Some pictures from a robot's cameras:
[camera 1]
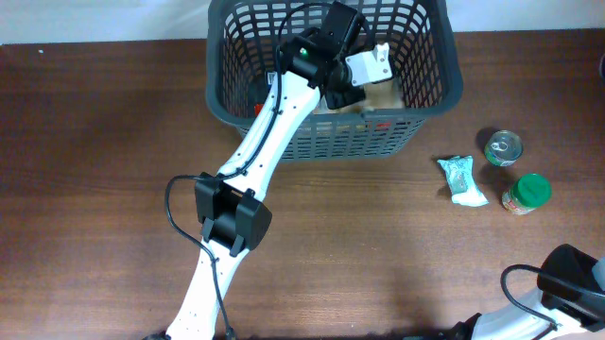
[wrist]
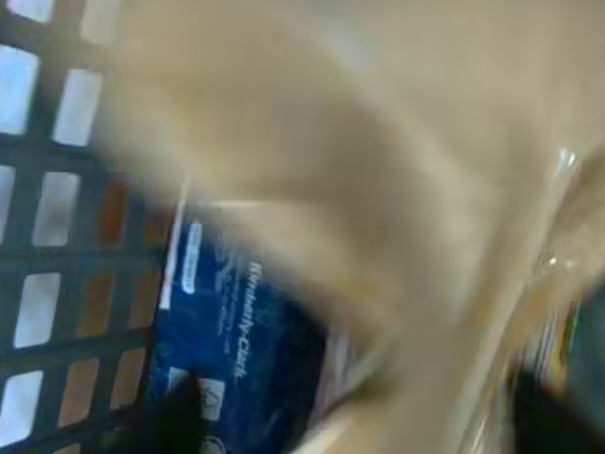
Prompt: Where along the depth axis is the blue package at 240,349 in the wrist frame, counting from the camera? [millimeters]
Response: 194 mm

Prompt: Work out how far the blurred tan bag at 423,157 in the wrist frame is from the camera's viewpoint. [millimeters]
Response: 171 mm

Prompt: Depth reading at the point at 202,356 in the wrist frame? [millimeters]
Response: 199 mm

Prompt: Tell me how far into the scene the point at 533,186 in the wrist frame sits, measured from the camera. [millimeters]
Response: 163 mm

